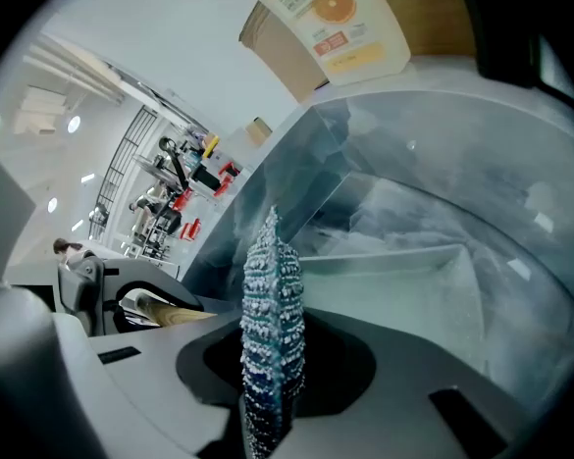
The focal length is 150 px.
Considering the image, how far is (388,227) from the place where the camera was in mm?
169

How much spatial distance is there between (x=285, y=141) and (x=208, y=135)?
2.38 meters

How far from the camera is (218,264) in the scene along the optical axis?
205mm

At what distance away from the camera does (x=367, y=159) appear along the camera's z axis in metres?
0.19

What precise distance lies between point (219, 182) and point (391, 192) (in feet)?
3.45

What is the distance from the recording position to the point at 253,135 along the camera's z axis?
0.78 m

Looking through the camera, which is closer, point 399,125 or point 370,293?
point 399,125

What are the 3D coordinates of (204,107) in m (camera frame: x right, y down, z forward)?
(-0.604, -0.927, 0.842)

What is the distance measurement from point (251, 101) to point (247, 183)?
0.60 meters

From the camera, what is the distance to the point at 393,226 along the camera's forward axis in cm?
16.4

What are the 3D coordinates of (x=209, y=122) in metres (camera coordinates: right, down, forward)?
(-0.724, -1.035, 1.139)

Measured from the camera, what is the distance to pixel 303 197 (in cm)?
22.8

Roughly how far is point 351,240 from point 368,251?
28mm

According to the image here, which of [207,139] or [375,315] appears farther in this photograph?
[207,139]

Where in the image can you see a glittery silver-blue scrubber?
[273,321]

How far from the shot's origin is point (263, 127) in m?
0.67

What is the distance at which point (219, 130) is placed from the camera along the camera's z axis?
1238mm
